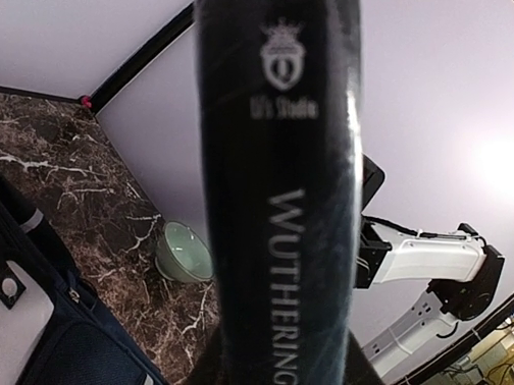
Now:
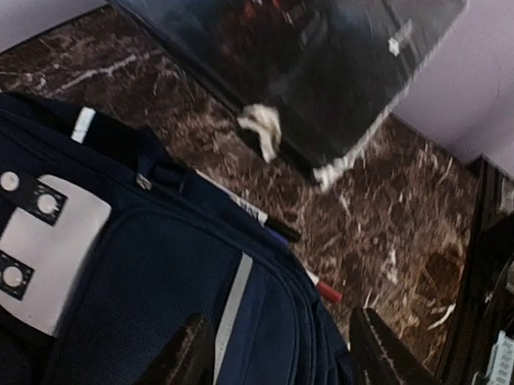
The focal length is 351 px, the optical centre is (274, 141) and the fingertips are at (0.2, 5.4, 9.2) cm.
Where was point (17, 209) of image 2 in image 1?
out of view
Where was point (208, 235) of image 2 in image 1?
[128, 356]
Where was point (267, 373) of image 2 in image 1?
out of view
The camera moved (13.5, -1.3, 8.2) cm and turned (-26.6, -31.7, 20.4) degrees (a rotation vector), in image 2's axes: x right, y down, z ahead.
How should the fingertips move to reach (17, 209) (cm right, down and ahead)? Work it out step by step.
In image 1: out of view, so can't triangulate
Estimated depth ≈ 20.0 cm
Right of the camera ≈ -18.3 cm
Down from the camera ≈ 4.8 cm
From the fingertips = (right, down, depth) − fingertips = (-18.3, 4.8, 20.0) − (0.2, 5.4, 9.2) = (-18.5, -0.6, 10.8) cm
Would closing now pinch that exact spot? no
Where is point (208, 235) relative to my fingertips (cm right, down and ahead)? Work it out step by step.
In image 1: (128, 356)
Lens distortion: too large to triangulate
Estimated depth ≈ 25.4 cm
Right of the camera ≈ -5.0 cm
Down from the camera ≈ 7.1 cm
From the fingertips = (right, down, depth) − fingertips = (-5.0, 7.1, 25.4) − (0.2, 5.4, 9.2) = (-5.2, 1.7, 16.2) cm
Would closing now pinch that exact spot? no
